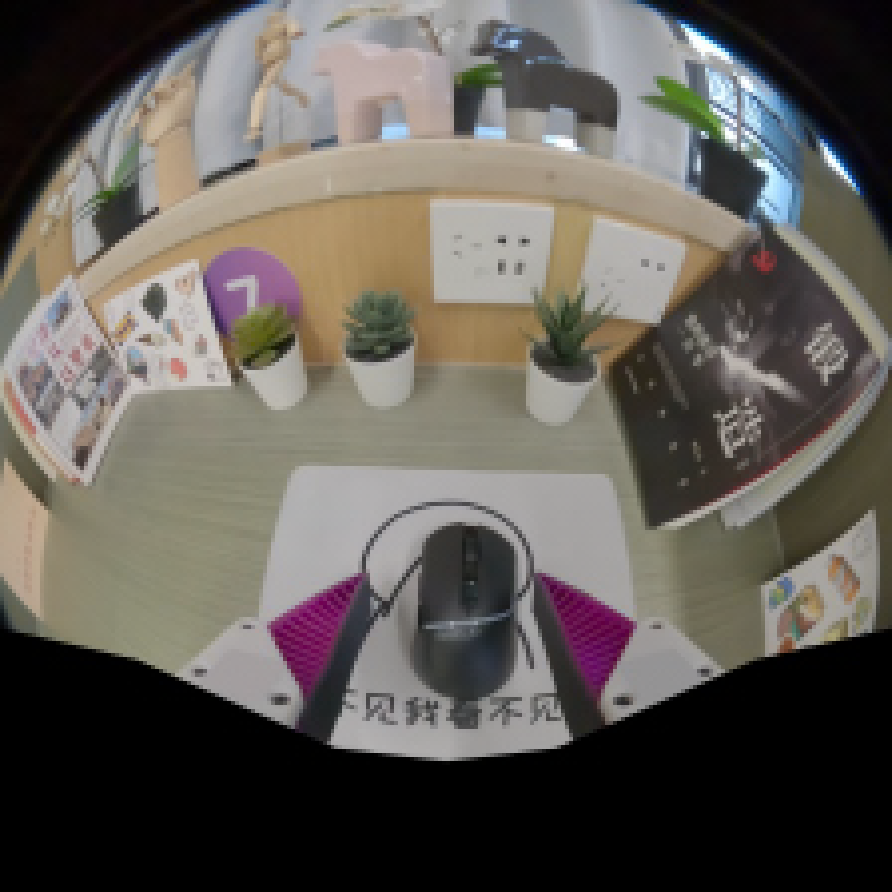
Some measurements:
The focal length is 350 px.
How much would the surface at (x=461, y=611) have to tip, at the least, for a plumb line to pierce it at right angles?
9 deg
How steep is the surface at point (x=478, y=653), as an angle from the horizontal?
22 deg
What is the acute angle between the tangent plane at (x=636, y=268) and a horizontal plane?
88 deg
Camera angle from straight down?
35 deg
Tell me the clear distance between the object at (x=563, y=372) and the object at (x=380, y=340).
9 cm
